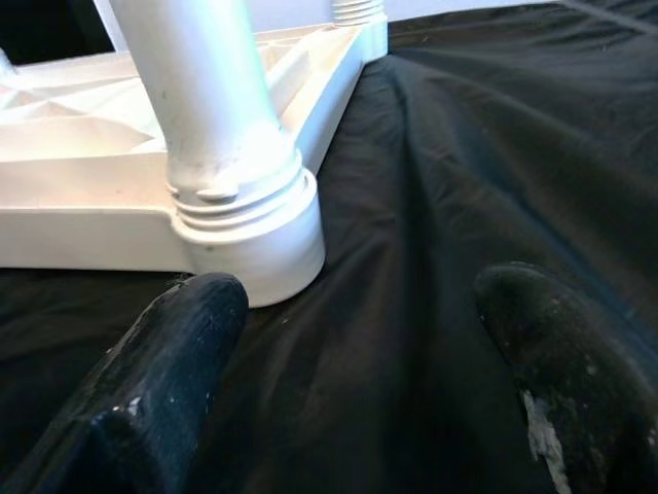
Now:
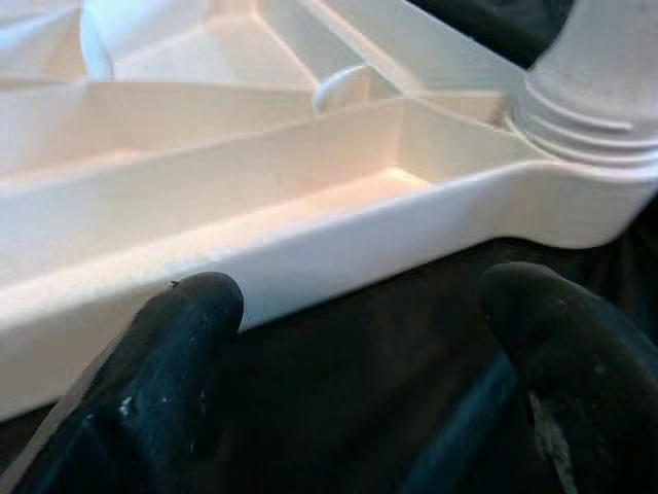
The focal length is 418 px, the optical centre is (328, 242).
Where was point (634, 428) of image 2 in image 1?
on the gripper
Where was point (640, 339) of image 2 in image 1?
on the gripper
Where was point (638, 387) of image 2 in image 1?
on the gripper
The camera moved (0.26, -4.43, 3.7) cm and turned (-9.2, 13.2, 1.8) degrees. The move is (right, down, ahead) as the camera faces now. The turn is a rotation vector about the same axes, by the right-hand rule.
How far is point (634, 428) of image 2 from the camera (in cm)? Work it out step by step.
In image 1: it moves with the camera, so can't triangulate
Estimated depth ≈ 5.9 cm
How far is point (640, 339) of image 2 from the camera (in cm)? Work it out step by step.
In image 1: it moves with the camera, so can't triangulate
Estimated depth ≈ 6.6 cm
